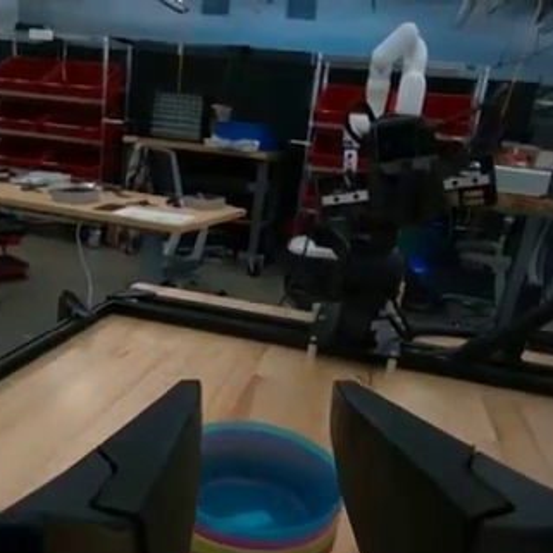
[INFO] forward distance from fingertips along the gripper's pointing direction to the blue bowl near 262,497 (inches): 9.0
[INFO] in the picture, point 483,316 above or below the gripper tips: above
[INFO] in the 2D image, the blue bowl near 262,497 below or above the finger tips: below
